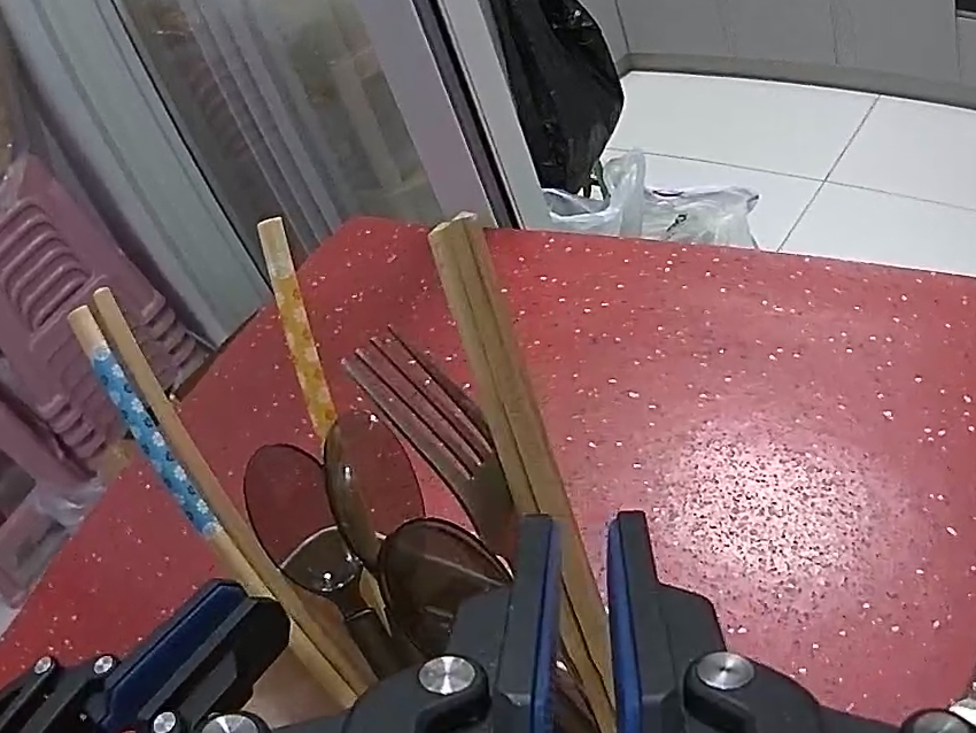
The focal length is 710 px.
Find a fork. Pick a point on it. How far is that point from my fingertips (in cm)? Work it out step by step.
Where the fingertips would meet: at (582, 555), depth ≈ 12.9 cm
Fork: at (425, 407), depth ≈ 16.6 cm
Ahead = object depth - fingertip depth = 16.6 - 12.9 = 3.7 cm
Right of the fingertips ≈ -3.7 cm
Down from the fingertips ≈ -2.5 cm
Total distance = √(ahead² + right² + down²) = √(3.7² + (-3.7)² + (-2.5)²) = 5.8 cm
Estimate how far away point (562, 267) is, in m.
0.516
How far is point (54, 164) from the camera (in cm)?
109.6
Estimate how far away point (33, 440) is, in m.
1.165
